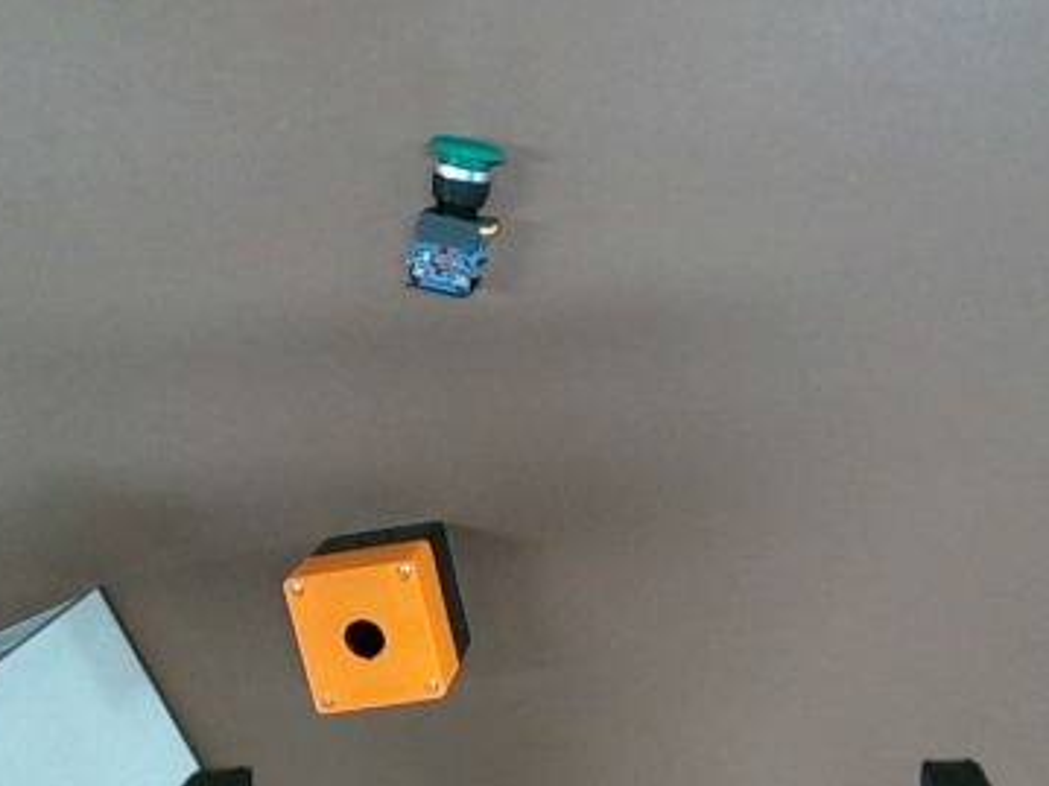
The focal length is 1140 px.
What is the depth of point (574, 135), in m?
0.59
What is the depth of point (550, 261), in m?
0.61
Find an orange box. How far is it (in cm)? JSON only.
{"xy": [375, 603], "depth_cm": 58.8}
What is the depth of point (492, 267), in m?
0.61
